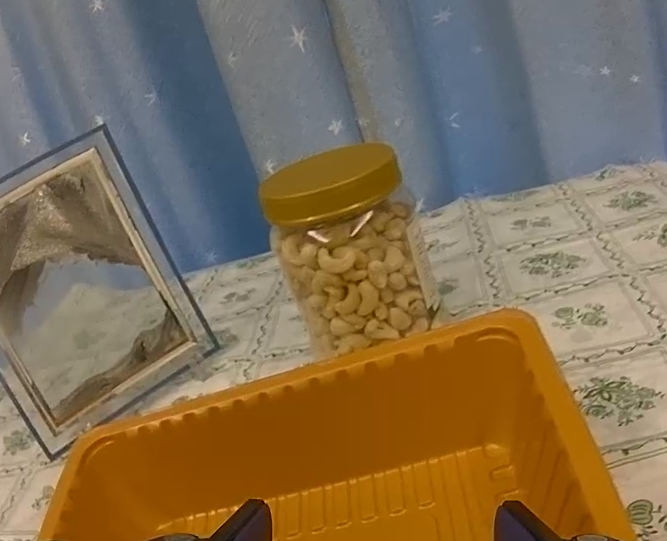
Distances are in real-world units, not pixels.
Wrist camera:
Pixel <411, 514> and pixel <548, 447> sit about 0.088 metres from each other.
Pixel <272, 440> and pixel <254, 116> sit about 0.410 metres from each other.
Pixel <459, 124> and pixel <557, 254> sit about 0.260 metres from each other.
Relative to the camera, pixel <613, 437> sits at a depth of 0.272 metres.
The z-distance from the camera to pixel <411, 514> is 0.273 metres.
Seen from the camera, pixel <548, 447> lies at a depth of 0.221 metres.
